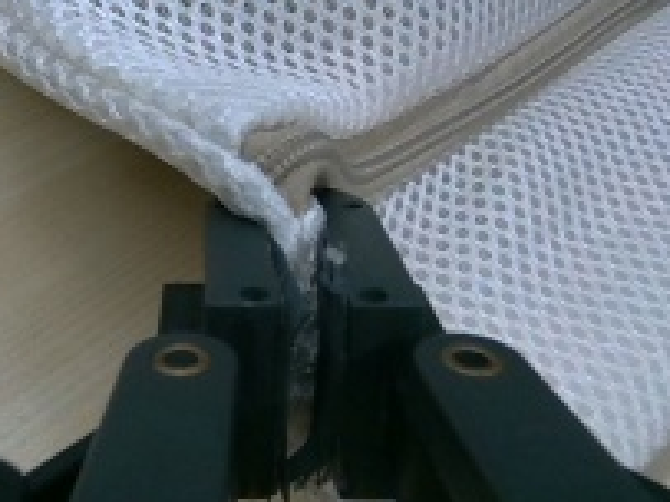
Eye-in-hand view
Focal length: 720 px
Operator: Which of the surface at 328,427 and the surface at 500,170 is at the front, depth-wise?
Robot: The surface at 328,427 is closer.
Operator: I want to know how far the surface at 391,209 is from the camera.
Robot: I'd say 16.6 centimeters.
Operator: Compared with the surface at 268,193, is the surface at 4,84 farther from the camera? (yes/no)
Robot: yes
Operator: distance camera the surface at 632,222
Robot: About 19.1 centimeters from the camera.
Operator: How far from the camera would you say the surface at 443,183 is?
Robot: Approximately 17.4 centimeters.
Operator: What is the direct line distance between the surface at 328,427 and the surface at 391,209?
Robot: It's about 8.4 centimeters.
